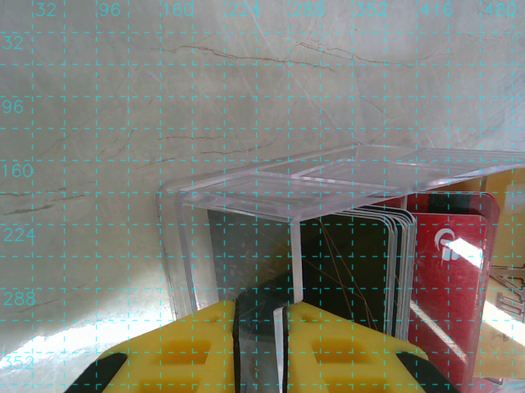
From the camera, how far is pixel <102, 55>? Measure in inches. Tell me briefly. Roughly 3 inches from the viewpoint.
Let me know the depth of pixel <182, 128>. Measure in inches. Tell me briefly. Its depth is about 4 inches.
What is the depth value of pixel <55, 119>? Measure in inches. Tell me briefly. Roughly 3 inches from the viewpoint.
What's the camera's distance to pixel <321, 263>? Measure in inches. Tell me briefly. 4 inches, roughly.
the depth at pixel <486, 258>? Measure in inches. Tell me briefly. I'd estimate 4 inches.
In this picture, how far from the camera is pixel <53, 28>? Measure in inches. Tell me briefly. 3 inches or so.
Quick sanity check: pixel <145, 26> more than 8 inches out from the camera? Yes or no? No.
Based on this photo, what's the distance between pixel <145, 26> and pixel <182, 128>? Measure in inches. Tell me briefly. Looks like 1 inch.
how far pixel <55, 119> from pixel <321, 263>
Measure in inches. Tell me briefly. Just about 3 inches.
